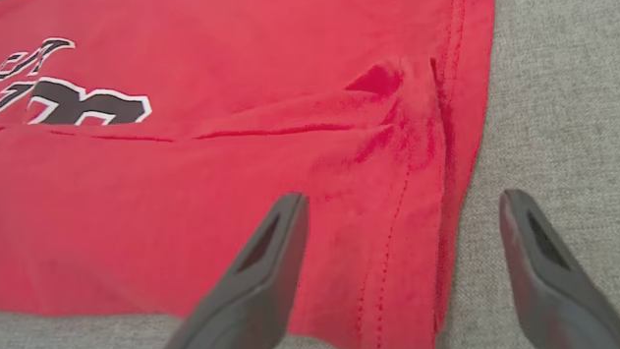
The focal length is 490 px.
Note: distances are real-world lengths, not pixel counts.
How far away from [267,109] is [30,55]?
194 millimetres

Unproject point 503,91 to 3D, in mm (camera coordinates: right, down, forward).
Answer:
(67, -30, 162)

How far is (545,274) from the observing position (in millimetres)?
79

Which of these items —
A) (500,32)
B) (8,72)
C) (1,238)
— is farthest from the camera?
(8,72)

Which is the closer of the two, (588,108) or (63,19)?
(588,108)

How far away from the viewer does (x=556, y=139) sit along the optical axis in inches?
5.62

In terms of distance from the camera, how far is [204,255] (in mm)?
165

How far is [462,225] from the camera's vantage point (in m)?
0.142

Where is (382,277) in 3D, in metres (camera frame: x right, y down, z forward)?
(0.020, 0.029, 0.134)

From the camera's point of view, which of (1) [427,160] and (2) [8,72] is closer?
(1) [427,160]

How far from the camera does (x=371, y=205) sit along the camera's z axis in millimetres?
148

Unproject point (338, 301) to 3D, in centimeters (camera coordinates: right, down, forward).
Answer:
(0.8, 3.6, 13.9)

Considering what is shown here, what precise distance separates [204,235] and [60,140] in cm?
8.9

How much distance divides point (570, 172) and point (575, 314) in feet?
0.255

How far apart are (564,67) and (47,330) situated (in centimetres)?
20.2

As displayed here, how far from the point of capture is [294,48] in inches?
8.67

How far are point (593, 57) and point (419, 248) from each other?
0.095 m

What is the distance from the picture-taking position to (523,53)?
169 millimetres

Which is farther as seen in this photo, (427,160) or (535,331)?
(427,160)

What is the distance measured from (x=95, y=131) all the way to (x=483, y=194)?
0.521 feet

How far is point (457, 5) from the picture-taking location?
0.628ft

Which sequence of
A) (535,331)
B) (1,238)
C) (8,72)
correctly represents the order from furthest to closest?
(8,72)
(1,238)
(535,331)

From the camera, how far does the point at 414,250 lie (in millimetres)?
134
